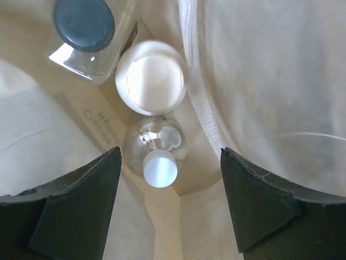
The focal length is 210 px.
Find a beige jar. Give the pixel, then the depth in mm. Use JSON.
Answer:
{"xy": [150, 80], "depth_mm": 166}

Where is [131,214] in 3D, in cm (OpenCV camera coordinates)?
(-4.1, 8.3, 21.0)

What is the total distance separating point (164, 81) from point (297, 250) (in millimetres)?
135

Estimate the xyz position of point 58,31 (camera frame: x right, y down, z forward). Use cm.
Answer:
(-7.0, -6.1, 12.8)

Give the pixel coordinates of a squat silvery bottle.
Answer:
[157, 149]

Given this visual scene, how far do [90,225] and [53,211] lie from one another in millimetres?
34

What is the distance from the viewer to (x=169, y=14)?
0.292m

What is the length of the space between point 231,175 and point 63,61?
135 millimetres

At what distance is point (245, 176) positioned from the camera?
10.0cm

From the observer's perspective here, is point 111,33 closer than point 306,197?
No

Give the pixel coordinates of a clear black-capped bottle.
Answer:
(86, 32)

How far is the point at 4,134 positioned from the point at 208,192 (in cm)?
26.9

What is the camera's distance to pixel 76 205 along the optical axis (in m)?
0.080

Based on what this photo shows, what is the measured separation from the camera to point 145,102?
0.171m

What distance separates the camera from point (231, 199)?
0.124 m

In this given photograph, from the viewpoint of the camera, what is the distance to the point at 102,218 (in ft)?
0.364

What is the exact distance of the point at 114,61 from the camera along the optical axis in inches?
6.10

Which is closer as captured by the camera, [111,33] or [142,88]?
[111,33]

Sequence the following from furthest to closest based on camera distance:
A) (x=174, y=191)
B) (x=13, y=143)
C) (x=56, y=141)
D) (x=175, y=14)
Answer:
(x=174, y=191) → (x=175, y=14) → (x=56, y=141) → (x=13, y=143)

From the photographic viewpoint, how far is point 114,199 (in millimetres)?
133
